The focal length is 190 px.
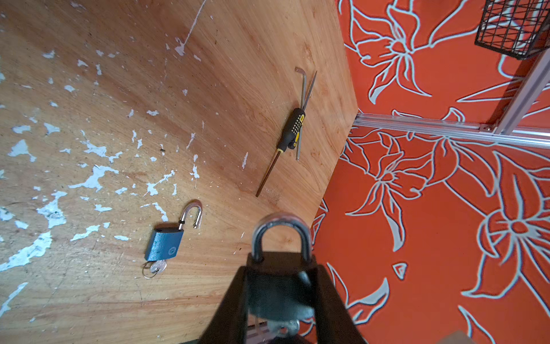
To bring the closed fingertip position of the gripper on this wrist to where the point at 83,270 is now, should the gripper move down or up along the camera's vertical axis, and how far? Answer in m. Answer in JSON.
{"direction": "down", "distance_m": 0.052}

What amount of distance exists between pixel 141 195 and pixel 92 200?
4.2 cm

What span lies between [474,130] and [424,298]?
47.4cm

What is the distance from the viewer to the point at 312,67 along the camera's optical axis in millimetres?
440

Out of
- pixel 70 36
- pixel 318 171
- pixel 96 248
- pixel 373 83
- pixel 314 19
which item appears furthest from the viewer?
pixel 373 83

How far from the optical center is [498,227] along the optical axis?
47.9cm

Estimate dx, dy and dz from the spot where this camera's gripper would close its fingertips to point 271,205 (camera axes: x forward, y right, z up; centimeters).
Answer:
(33.7, -1.7, -3.3)

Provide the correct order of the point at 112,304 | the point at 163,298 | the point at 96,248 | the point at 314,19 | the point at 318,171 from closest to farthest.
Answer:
the point at 96,248 < the point at 112,304 < the point at 163,298 < the point at 314,19 < the point at 318,171

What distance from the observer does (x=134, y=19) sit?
0.623 ft

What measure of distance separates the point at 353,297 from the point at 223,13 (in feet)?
2.255

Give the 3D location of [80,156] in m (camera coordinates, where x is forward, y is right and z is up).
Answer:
(0.181, -0.188, 0.008)

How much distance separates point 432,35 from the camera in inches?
17.45

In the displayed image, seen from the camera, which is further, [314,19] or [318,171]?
[318,171]

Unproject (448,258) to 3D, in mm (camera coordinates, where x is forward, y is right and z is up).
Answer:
(498, 436, -225)

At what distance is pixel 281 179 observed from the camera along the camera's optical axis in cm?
43.9

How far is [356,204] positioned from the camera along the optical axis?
66.6 centimetres

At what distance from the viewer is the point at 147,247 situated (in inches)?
9.65

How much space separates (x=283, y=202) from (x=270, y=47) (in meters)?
0.305

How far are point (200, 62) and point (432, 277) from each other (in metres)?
0.681

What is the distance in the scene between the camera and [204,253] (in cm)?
31.6

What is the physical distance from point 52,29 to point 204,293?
0.361 meters

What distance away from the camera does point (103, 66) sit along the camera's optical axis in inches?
7.10

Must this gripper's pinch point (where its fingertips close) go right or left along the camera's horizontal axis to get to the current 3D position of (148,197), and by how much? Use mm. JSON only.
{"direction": "left", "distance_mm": 158}

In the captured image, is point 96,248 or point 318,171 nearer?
point 96,248

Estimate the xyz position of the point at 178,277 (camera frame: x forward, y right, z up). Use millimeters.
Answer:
(287, -152, -156)

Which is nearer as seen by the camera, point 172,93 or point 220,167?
point 172,93

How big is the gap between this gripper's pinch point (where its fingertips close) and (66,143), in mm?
218
